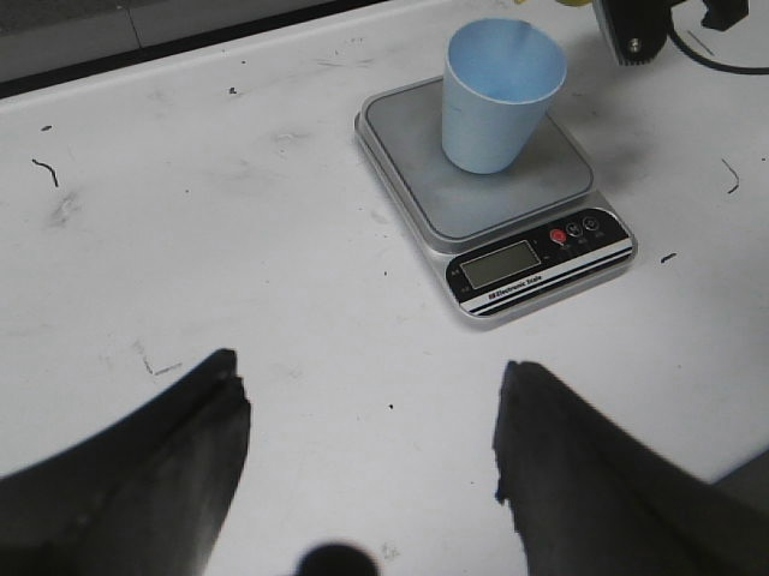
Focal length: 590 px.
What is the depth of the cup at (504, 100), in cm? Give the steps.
Actual span ≈ 6.9 cm
Edges: (444, 66), (539, 121)
Apparent span = sqrt((539 - 444)^2 + (121 - 66)^2) = 110 px
Distance from the camera = focal length * actual span / apparent span = 590 * 6.9 / 110 = 37.0 cm
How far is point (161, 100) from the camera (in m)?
0.491
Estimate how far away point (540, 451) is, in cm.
9.9
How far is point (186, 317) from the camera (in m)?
0.393
